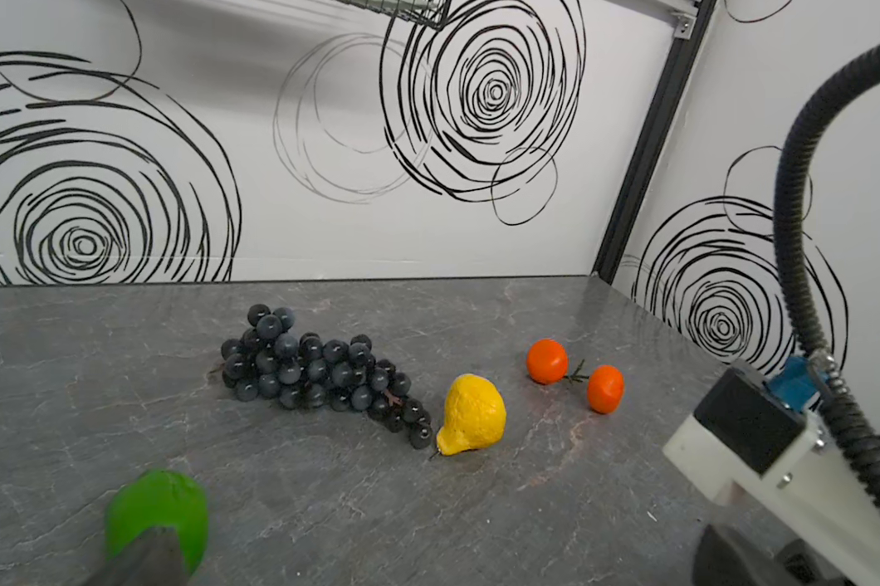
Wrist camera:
**Question:** A list of the two items meant to run from left to right was accidentally written right to left. Which item heads that mistaken list, the green lime at (166, 499) or the yellow lemon at (476, 408)? Answer in JSON.
**Answer:** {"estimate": "the yellow lemon"}

**Question:** To nest the green lime at (166, 499) onto the yellow lemon at (476, 408), which horizontal direction must the green lime at (166, 499) move as the camera sees it: right or left? Answer in JSON.
**Answer:** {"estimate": "right"}

